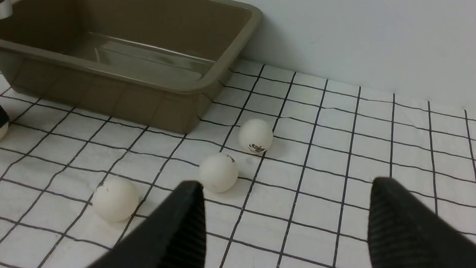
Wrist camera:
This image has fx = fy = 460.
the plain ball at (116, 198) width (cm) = 4
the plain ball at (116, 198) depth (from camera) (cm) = 42
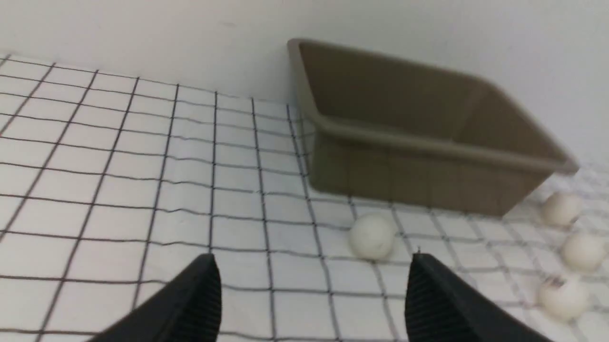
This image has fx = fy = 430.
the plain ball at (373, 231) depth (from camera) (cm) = 38
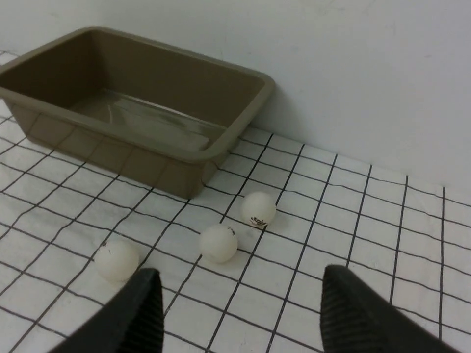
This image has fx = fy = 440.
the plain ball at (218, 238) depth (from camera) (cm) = 41
